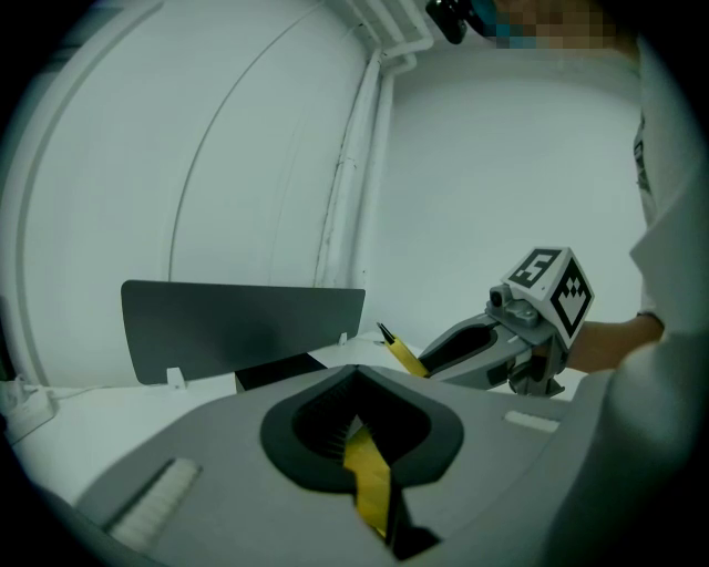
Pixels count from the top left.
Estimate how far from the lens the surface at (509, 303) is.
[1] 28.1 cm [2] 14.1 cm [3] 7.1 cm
[2]
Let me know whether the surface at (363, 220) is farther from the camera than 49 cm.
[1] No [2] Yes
[2]
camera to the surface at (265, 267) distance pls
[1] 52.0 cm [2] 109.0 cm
[1]
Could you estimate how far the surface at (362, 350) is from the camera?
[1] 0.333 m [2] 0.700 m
[2]
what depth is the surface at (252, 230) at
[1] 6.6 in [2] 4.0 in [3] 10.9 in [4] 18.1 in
[4]
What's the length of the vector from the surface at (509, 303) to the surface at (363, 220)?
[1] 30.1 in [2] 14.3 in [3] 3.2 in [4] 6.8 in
[1]
